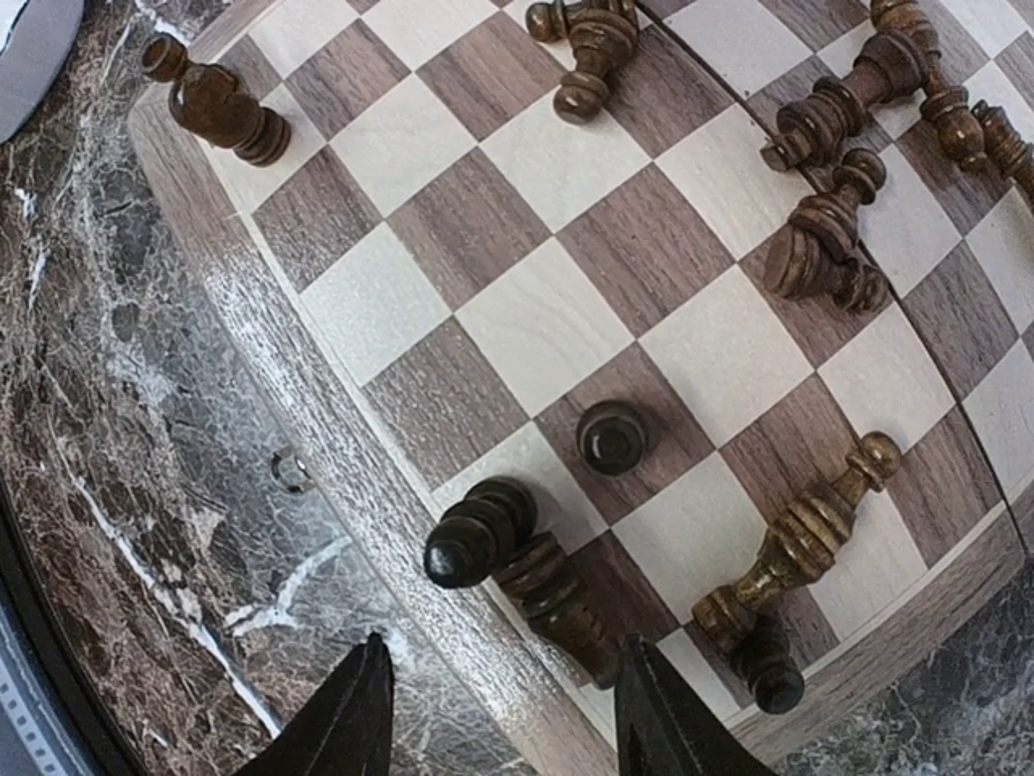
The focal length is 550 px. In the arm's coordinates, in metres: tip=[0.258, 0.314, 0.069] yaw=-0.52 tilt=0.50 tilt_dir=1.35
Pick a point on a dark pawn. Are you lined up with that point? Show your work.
Dark pawn: pixel (611, 429)
Spot straight below the gripper: (517, 632)
Error right in the picture ≈ 0.019 m
Error up in the picture ≈ 0.045 m
Picture right, in the arm's axes = (cos(yaw), sin(yaw)) = (cos(-0.52), sin(-0.52)) = (0.868, -0.497)
Picture up, in the arm's axes = (-sin(yaw), cos(yaw)) = (0.497, 0.868)
Move = error right · picture right + error up · picture up = 0.019 · (0.868, -0.497) + 0.045 · (0.497, 0.868) = (0.039, 0.030) m
Goal = tip + move = (0.258, 0.314) + (0.039, 0.030) = (0.297, 0.344) m
Length of the move = √(0.039² + 0.030²) = 0.049 m
Lined up (within 0.02 m)? 0.049 ≥ 0.02, so no
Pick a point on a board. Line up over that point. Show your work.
Board: pixel (493, 267)
Spot straight below the gripper: (517, 632)
Error right in the picture ≈ -0.006 m
Error up in the picture ≈ 0.081 m
Picture right, in the arm's axes = (cos(yaw), sin(yaw)) = (cos(-0.52), sin(-0.52)) = (0.868, -0.497)
Picture up, in the arm's axes = (-sin(yaw), cos(yaw)) = (0.497, 0.868)
Move = error right · picture right + error up · picture up = -0.006 · (0.868, -0.497) + 0.081 · (0.497, 0.868) = (0.035, 0.073) m
Goal = tip + move = (0.258, 0.314) + (0.035, 0.073) = (0.293, 0.387) m
Length of the move = √(0.035² + 0.073²) = 0.081 m
Lined up already (within 0.02 m)? 0.081 ≥ 0.02, so no
